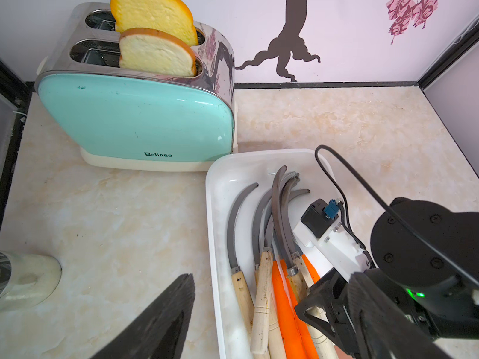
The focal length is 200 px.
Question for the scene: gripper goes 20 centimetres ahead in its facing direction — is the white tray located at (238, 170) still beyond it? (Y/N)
Y
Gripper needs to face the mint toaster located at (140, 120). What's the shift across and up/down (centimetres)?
18 left; 2 up
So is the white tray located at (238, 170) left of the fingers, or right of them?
left
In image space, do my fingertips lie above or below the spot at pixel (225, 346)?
above
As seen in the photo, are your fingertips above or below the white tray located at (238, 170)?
below
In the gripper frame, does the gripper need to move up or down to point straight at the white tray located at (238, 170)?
down
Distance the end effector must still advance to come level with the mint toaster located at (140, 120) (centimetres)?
21
